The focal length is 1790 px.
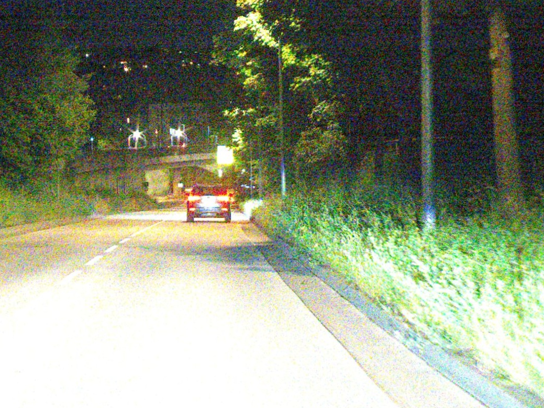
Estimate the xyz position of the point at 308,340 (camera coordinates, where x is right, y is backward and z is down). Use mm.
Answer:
(342, -17183, 1292)

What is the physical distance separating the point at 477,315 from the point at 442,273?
10.4ft

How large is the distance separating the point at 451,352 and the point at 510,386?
2128 mm

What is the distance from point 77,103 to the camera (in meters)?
74.5

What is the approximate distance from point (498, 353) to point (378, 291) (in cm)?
858

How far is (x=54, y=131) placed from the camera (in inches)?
2824

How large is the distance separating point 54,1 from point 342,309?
57987 mm

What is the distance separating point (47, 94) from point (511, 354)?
6302cm

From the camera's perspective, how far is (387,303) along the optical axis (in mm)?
19436

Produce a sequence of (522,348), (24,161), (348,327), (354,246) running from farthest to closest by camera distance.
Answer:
(24,161)
(354,246)
(348,327)
(522,348)

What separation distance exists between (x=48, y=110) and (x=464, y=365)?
5944 cm

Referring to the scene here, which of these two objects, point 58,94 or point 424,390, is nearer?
point 424,390

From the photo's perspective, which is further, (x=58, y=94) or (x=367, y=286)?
(x=58, y=94)

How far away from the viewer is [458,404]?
486 inches

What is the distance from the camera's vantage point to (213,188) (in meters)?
72.3

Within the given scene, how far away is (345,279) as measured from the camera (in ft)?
80.9

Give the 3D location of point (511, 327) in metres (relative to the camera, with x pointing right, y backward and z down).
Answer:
(1.64, -12.40, 0.84)

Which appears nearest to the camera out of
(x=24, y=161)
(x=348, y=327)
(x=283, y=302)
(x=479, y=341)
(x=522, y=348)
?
(x=522, y=348)

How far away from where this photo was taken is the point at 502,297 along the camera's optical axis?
1424 cm

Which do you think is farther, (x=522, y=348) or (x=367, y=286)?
(x=367, y=286)

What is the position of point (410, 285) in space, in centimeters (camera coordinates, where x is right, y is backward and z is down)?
(141, -1839, 83)

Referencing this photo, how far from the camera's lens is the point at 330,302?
22216 millimetres

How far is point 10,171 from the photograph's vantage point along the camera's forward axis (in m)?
71.3
